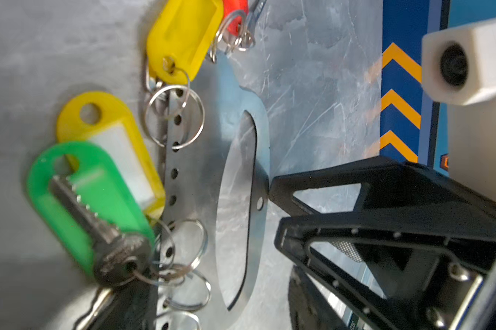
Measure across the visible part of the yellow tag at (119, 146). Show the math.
Physical span ~ 3.9 cm
Edges: (67, 103), (161, 181)
Apparent span = sqrt((161 - 67)**2 + (181 - 103)**2) = 122 px
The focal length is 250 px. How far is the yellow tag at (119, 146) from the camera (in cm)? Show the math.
Depth = focal length * physical span / apparent span = 250 * 3.9 / 122 = 8.0 cm
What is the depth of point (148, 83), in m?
0.091
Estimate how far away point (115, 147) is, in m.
0.081
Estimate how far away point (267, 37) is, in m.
0.146
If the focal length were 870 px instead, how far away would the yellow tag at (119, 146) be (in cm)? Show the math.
Depth = focal length * physical span / apparent span = 870 * 3.9 / 122 = 27.8 cm
